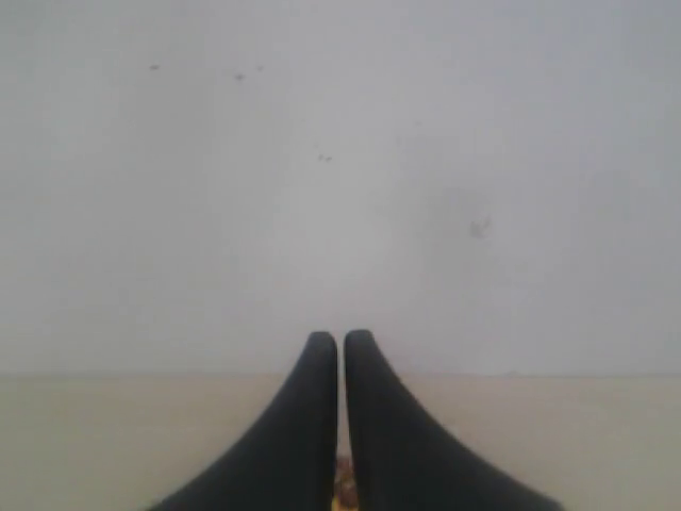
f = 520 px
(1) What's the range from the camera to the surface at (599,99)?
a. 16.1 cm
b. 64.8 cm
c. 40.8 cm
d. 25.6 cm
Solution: b. 64.8 cm
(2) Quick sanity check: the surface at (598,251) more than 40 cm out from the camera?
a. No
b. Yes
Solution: b. Yes
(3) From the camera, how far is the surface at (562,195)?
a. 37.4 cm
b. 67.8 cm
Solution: b. 67.8 cm
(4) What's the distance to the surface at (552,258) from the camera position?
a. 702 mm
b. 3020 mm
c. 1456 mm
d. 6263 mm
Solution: a. 702 mm
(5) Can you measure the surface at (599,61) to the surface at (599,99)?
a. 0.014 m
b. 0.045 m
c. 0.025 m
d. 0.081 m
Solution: b. 0.045 m
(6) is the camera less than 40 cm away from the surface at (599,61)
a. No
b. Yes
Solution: a. No
